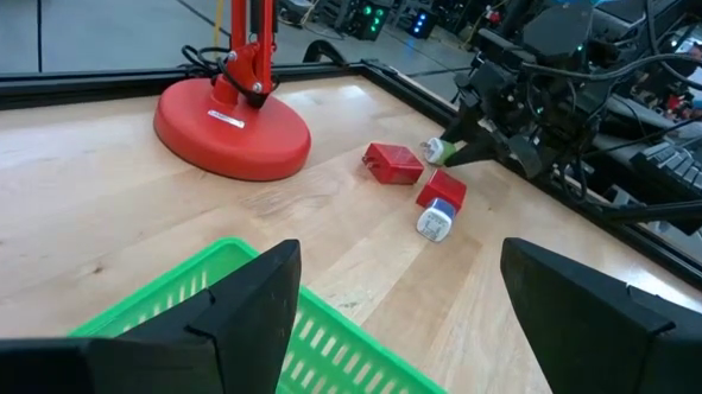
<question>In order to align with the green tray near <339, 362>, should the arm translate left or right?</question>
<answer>left</answer>
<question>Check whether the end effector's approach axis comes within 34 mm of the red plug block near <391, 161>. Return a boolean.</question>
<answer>false</answer>
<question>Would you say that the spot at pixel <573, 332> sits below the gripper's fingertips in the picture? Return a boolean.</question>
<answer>true</answer>
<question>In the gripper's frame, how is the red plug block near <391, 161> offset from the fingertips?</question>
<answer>18 mm right, then 66 mm down, then 309 mm forward</answer>
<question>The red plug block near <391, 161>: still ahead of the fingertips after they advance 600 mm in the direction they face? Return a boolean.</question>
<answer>false</answer>
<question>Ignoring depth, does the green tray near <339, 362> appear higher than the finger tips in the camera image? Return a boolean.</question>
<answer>false</answer>
